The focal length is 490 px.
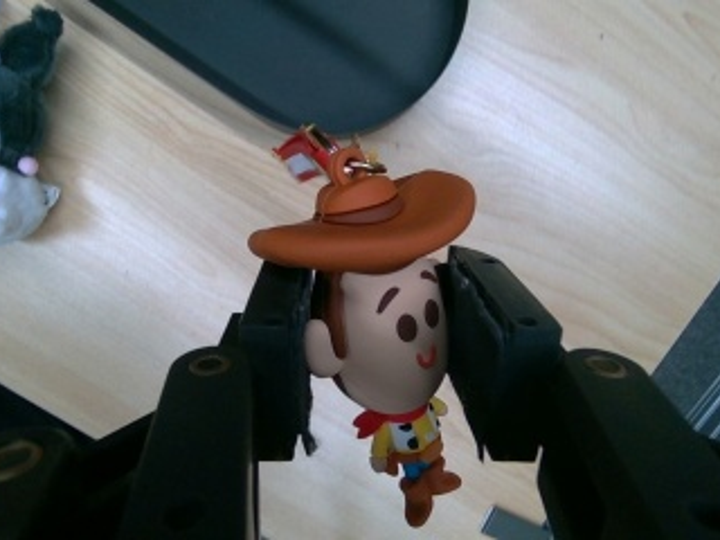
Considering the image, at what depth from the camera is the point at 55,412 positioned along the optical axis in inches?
12.02

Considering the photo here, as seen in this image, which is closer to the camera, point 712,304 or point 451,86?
point 451,86

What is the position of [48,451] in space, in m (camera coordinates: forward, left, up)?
(0.055, 0.036, -0.021)

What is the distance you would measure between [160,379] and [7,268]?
0.381ft

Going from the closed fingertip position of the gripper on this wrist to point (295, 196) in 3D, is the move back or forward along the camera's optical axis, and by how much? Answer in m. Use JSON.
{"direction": "forward", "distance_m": 0.188}

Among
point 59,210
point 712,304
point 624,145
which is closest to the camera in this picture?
point 59,210

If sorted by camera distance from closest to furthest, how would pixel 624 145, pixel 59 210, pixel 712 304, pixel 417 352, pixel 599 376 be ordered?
pixel 599 376, pixel 417 352, pixel 59 210, pixel 624 145, pixel 712 304

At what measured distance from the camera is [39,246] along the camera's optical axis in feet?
0.96

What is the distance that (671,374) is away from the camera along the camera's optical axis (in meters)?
1.07

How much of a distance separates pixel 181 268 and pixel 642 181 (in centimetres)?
29.6

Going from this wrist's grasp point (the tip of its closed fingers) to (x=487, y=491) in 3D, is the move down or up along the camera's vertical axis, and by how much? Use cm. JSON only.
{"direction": "down", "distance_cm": 14.6}

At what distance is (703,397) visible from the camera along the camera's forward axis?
1086mm

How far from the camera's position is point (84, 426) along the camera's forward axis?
308 mm

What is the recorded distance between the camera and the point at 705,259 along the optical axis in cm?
32.7

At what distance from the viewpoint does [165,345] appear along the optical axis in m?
0.30

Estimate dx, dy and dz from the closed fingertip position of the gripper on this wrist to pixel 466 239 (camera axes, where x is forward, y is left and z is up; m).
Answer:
(0.200, -0.063, 0.026)

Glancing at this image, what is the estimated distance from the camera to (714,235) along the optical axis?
1.067 feet

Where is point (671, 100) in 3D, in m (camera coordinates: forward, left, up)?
(0.311, -0.194, 0.106)

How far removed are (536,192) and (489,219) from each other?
3.4cm

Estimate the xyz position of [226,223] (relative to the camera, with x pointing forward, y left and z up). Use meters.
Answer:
(0.299, 0.083, 0.029)

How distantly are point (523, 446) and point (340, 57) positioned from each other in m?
0.26

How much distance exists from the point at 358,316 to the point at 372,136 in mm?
229

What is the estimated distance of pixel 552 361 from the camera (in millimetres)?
75

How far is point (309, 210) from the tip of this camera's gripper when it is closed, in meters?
0.20

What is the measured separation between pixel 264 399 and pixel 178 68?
10.62 inches

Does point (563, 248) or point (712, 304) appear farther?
point (712, 304)
